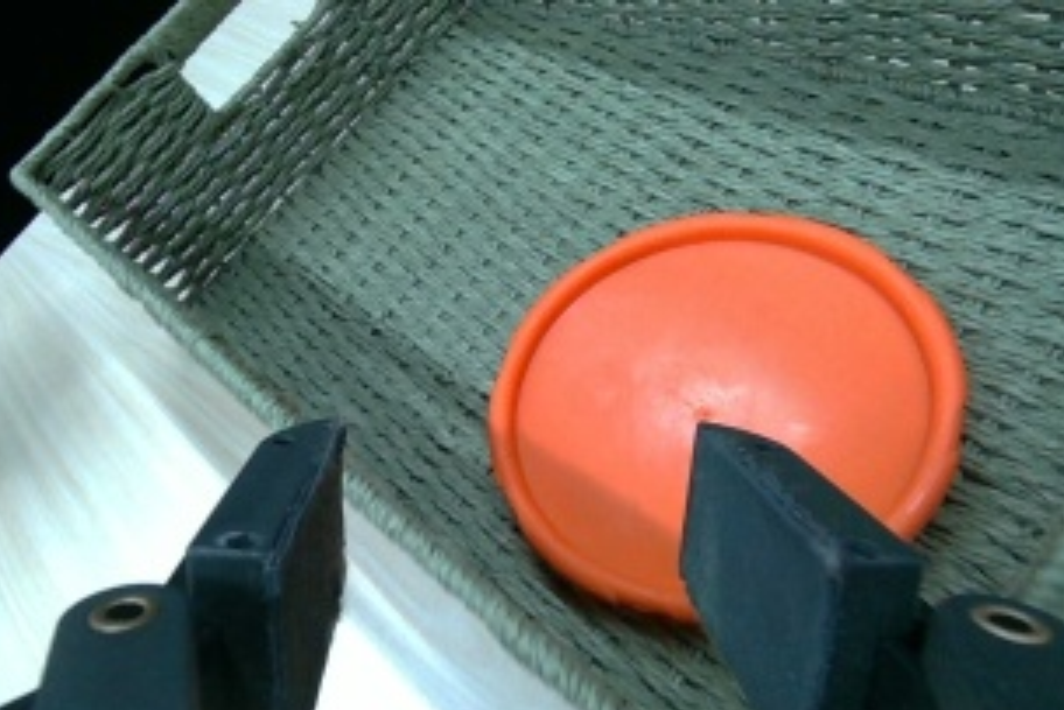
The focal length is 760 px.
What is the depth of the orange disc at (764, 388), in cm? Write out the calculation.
True size ≈ 14.7 cm
Endpoints: (504, 488), (946, 320)
Size in pixels = √((946 - 504)² + (488 - 320)²) = 473 px
Distance from the camera = focal length × true size / size in pixels = 760 × 14.7 / 473 = 23.6 cm
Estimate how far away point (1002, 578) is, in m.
0.213
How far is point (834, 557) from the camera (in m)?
0.070
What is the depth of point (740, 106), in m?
0.325
